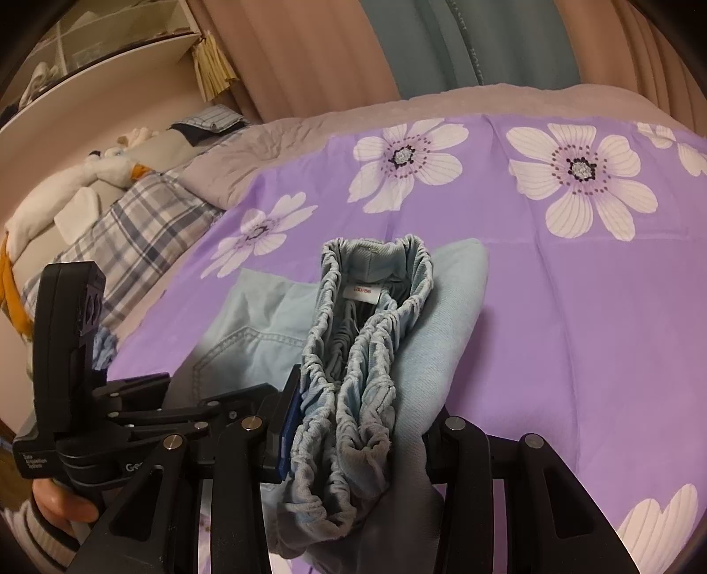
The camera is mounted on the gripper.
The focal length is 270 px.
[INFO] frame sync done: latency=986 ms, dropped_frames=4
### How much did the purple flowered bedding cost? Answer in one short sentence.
I can't tell its price from the photo.

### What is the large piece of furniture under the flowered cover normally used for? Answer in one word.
Sleeping

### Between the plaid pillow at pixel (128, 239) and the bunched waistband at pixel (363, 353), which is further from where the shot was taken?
the plaid pillow

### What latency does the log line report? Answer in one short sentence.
The log line reports a latency of 986 ms.

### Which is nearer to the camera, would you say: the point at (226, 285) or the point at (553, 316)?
the point at (553, 316)

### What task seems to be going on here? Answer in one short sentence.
A gripper seems to be handling a piece of clothing on a bed, perhaps to fold it or put it away.

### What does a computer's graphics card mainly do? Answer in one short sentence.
It mainly renders the images that are shown on the screen.

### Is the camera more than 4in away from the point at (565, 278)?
yes

